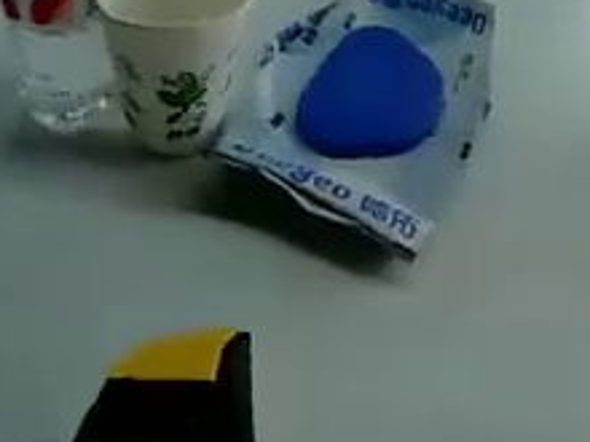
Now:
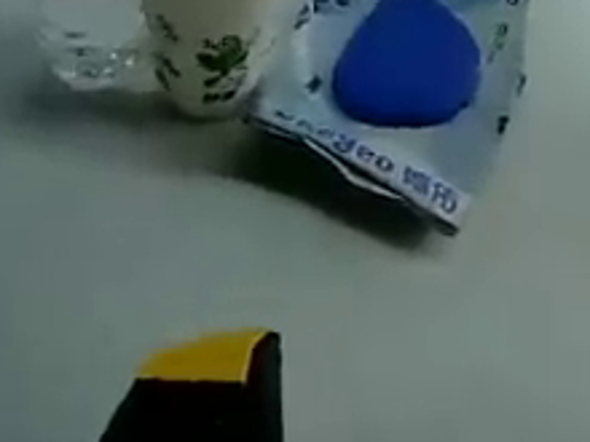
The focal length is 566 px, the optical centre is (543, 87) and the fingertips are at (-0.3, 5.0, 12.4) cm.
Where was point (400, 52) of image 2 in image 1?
[364, 85]
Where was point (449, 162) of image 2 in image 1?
[410, 189]
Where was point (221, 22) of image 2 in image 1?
[176, 59]
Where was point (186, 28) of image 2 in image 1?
[144, 65]
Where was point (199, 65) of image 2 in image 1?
[161, 102]
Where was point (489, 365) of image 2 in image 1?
[458, 390]
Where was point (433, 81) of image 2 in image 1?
[397, 112]
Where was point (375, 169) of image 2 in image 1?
[332, 198]
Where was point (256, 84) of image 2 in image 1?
[219, 121]
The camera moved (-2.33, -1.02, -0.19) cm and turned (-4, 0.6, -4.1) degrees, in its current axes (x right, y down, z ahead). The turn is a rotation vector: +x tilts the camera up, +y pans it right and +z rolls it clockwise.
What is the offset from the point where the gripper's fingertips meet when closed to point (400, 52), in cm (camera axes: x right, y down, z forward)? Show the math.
Match in image 1: (364, 85)
Lens distortion: too large to triangulate
Estimated depth: about 30.4 cm
Right of the camera: about -7.9 cm
Down from the camera: about -1.9 cm
Offset = (right, down, depth) - fingertips = (-7.9, -1.9, 30.4) - (-0.3, 5.0, 12.4) = (-7.6, -6.9, 18.0) cm
Between the fingers? no
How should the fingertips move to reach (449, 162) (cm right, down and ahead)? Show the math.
Match in image 1: (410, 189)
Lens distortion: small
Without the rotation = (410, 189) rotated by (4, -0.6, 4.1) degrees = (400, 139)
Shift in x = 400 - 449 = -49 px
Pixels from centre = 400 - 543 = -143 px
Depth = (focal length * move right - pixels from centre * move ahead) / shift = (566 * (-2.33) - (-143) * (-0.19)) / (-49) = (-1318.78 - 27.17) / (-49) = -1345.95 / (-49) = 27.5 cm
Right of the camera = (x - centre x) * depth / focal length = (449 - 543) * 27.5 / 566 = -4.6 cm
Down from the camera = (y - centre y) * depth / focal length = (162 - 87) * 27.5 / 566 = 3.6 cm
Offset = (right, down, depth) - fingertips = (-4.6, 3.6, 27.5) - (-0.3, 5.0, 12.4) = (-4.3, -1.4, 15.1) cm
Between the fingers? no
